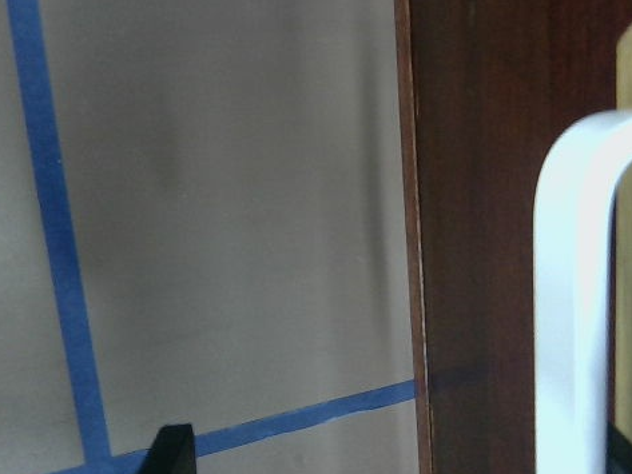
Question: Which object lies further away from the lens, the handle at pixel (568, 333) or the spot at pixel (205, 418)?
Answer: Farther: the spot at pixel (205, 418)

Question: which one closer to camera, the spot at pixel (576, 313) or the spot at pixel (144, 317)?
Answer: The spot at pixel (576, 313) is in front.

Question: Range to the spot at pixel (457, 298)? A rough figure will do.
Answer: Depth: 249 mm.

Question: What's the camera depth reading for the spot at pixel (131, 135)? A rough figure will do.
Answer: About 236 mm.

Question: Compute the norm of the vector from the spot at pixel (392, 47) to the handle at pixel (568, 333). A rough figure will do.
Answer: Around 173 mm, point to point.

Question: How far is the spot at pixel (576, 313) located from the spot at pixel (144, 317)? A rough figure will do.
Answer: Just about 174 mm.

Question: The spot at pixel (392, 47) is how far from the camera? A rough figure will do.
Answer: It's 266 mm away.

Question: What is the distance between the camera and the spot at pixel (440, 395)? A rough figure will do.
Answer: Looks like 278 mm.

